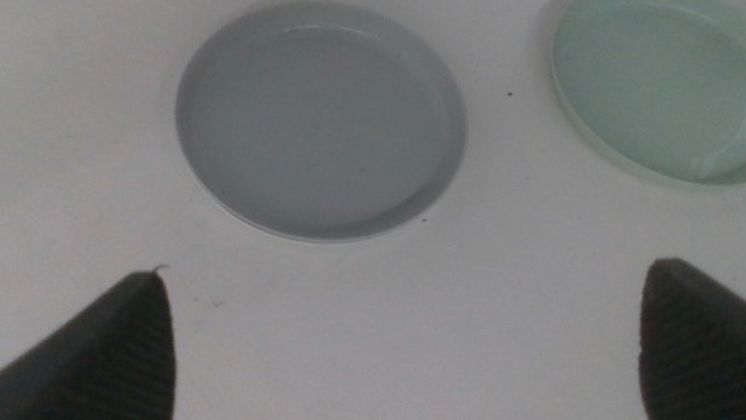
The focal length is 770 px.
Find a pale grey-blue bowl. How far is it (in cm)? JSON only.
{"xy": [318, 121], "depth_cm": 50.6}
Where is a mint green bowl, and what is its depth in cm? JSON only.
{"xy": [677, 77], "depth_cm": 56.9}
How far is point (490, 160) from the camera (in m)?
0.51
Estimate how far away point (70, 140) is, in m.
0.48
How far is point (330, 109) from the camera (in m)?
0.51
